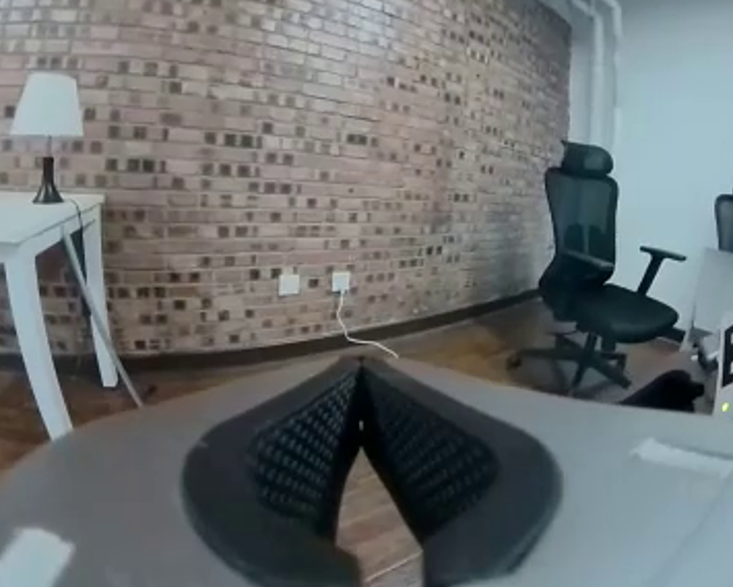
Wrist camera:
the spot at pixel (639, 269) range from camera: 1.8 meters
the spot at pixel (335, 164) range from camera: 1.3 meters
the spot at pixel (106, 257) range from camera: 1.0 meters
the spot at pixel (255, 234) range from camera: 1.2 meters
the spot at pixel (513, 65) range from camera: 1.5 meters
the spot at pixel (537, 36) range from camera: 1.6 meters
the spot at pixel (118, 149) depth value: 0.8 meters
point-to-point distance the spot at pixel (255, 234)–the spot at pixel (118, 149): 0.6 meters
